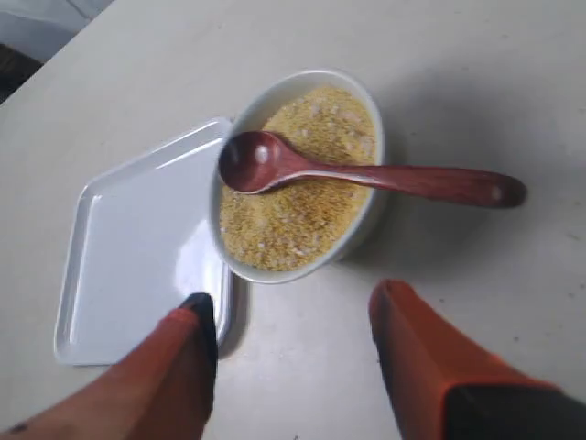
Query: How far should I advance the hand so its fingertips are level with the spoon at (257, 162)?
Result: 15.6 cm.
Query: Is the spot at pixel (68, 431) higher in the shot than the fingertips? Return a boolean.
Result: False.
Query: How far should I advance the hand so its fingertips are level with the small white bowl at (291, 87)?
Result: 17.7 cm.
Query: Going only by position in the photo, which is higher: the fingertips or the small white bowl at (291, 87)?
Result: The small white bowl at (291, 87).
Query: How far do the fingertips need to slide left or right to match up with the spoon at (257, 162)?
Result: Left by 2.0 cm.
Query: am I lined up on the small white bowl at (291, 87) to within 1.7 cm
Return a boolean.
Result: False
